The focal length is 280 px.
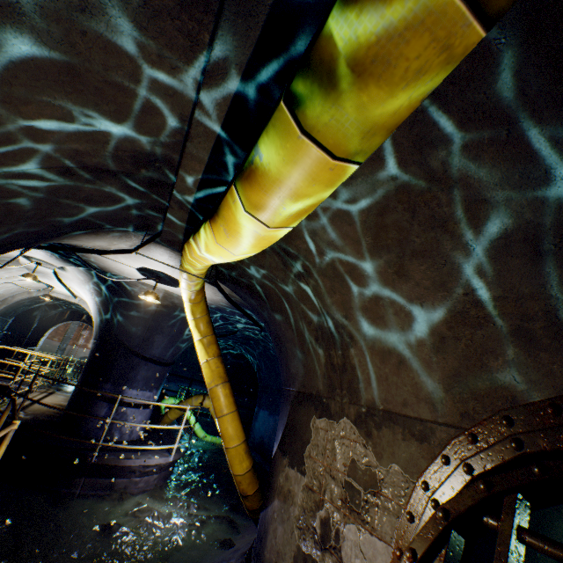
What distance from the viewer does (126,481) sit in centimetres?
642

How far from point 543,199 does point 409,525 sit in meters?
2.33

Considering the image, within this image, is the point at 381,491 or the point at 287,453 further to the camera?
the point at 287,453

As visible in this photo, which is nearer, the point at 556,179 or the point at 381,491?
the point at 556,179

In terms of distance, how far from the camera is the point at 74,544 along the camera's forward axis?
15.2 feet

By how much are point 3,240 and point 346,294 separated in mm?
3855

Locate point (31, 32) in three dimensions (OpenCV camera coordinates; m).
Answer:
(-1.30, -1.29, 1.47)

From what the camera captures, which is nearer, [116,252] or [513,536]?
[513,536]

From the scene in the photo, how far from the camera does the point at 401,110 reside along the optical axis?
0.91 metres

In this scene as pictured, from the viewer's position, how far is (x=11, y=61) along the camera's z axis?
5.13 ft

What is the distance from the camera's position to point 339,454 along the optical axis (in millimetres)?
3139

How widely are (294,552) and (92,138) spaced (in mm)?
4675

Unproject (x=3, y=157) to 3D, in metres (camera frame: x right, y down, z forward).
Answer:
(-2.13, -0.95, 2.15)

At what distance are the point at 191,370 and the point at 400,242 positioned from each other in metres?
16.3

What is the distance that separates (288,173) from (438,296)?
1678mm

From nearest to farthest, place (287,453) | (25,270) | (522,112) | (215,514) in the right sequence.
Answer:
(522,112) < (287,453) < (215,514) < (25,270)

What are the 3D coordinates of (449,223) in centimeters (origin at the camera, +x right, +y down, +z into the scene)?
(113, -39, 190)

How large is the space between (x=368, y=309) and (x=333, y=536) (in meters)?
2.33

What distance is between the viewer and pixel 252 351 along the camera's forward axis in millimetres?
13047

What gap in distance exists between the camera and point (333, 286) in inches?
122

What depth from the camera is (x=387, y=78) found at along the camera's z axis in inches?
31.9

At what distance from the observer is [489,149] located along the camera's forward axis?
1.53 metres

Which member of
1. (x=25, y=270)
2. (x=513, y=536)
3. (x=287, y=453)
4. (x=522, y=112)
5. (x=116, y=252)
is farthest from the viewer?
(x=25, y=270)
